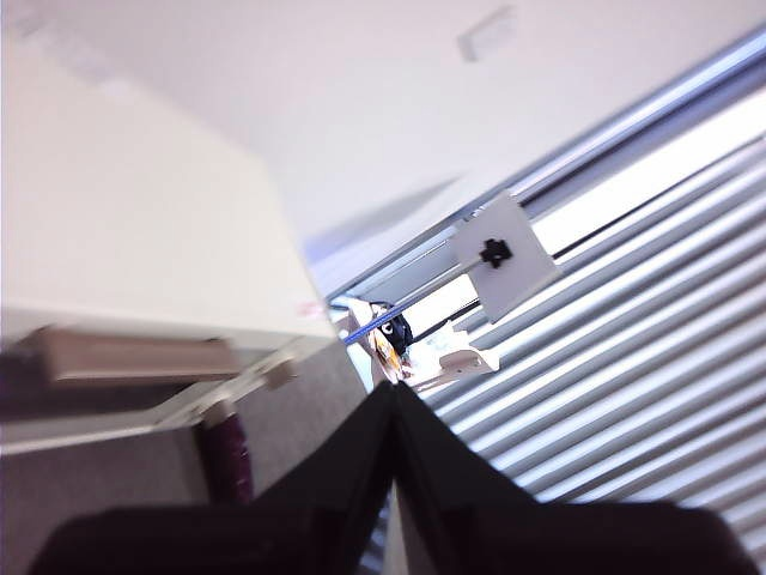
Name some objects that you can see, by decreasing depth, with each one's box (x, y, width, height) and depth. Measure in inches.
1. black clamp knob: [480, 238, 32, 30], 52.8 in
2. white square panel: [450, 195, 109, 127], 50.4 in

